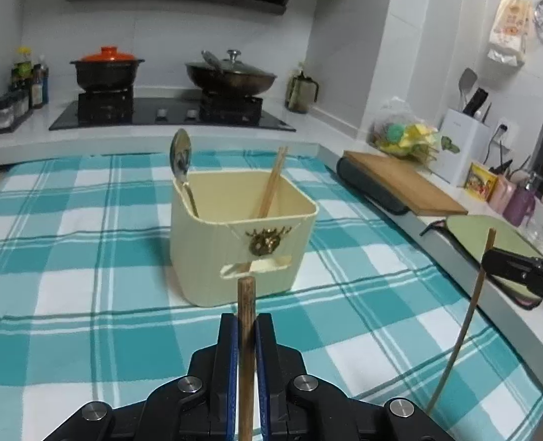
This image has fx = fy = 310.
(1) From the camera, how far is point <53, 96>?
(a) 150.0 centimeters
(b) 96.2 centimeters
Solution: (b)
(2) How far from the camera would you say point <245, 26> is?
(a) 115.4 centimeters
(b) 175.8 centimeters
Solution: (a)
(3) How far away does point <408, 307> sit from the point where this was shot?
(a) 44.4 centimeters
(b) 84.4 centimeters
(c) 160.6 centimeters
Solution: (a)
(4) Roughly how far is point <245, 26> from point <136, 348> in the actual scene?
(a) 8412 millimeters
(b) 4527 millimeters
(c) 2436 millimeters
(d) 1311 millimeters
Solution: (d)
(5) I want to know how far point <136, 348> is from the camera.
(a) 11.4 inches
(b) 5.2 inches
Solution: (a)
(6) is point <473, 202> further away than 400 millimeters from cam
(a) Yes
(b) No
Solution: (a)
